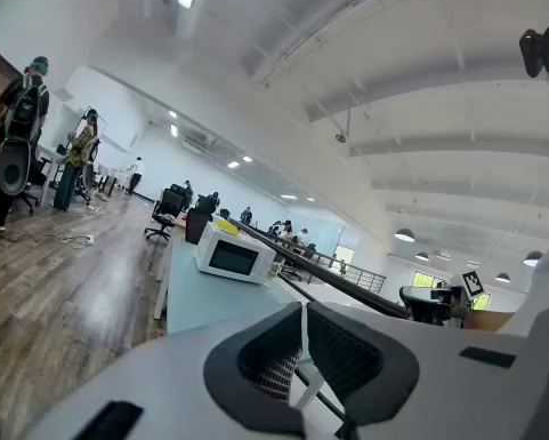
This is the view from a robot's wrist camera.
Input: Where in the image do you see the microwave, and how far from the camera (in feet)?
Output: column 235, row 258, 3.4 feet
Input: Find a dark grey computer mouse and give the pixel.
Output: No dark grey computer mouse in view.
